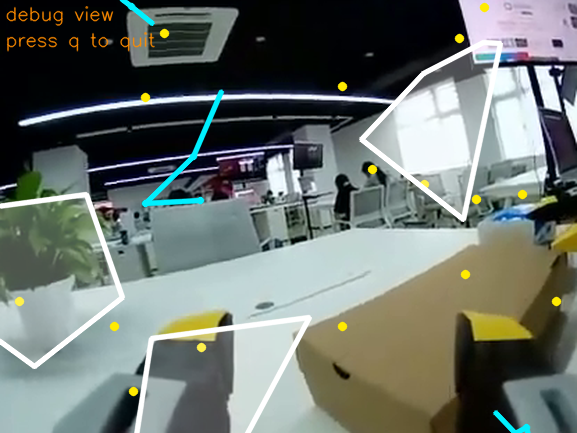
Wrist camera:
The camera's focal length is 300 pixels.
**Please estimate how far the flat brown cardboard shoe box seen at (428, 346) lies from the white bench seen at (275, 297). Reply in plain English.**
The straight-line distance between the flat brown cardboard shoe box seen at (428, 346) and the white bench seen at (275, 297) is 47.2 centimeters.

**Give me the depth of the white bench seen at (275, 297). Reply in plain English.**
Looking through the camera, the white bench seen at (275, 297) is about 62.4 centimeters away.

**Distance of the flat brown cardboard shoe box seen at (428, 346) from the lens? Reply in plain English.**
The distance between the lens and the flat brown cardboard shoe box seen at (428, 346) is 17.6 centimeters.

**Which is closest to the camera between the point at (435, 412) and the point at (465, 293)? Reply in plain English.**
Between the point at (435, 412) and the point at (465, 293), the lens is nearest to the point at (435, 412).

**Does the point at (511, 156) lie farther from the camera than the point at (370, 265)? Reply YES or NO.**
YES

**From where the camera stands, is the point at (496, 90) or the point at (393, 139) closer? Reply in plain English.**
The point at (496, 90) and the point at (393, 139) differ in depth, and the closer of them is the point at (496, 90).

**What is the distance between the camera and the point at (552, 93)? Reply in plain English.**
From the lens, the point at (552, 93) is about 276.2 centimeters away.

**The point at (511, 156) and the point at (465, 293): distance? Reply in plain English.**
Measured point to point, the point at (511, 156) and the point at (465, 293) are 499.6 centimeters apart.

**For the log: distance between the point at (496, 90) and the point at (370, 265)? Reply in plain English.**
The actual distance between the point at (496, 90) and the point at (370, 265) is close to 489.1 centimeters.

